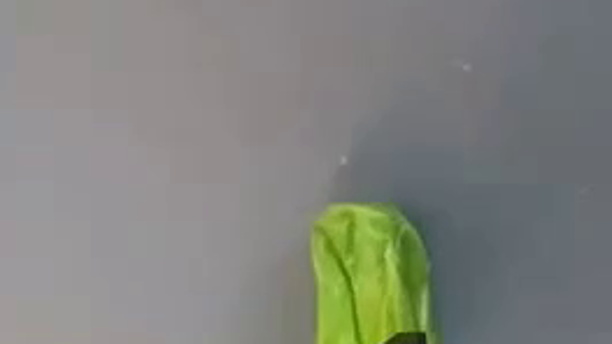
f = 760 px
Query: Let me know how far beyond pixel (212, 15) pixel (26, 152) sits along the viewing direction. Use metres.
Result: 0.024 meters
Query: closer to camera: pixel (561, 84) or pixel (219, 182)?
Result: pixel (561, 84)
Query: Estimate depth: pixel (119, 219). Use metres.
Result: 0.142 meters
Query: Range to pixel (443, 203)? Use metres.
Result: 0.121 meters
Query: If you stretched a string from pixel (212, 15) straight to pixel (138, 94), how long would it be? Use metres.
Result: 0.020 meters
